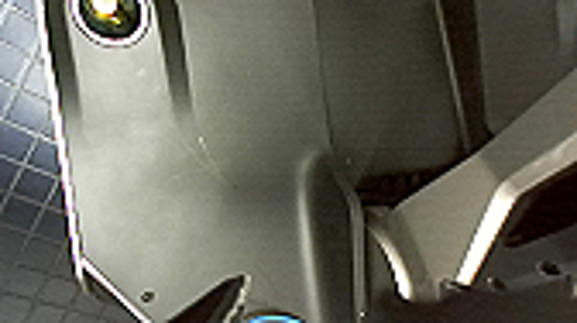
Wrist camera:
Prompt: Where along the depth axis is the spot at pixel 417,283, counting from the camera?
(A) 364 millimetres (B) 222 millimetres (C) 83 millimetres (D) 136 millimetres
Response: (B)

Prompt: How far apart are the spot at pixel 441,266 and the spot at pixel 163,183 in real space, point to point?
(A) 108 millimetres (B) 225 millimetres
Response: (B)

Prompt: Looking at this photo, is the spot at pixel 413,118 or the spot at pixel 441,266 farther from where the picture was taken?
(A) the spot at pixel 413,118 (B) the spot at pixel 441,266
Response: (A)

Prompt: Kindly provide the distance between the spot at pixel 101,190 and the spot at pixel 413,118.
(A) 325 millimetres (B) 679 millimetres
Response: (A)

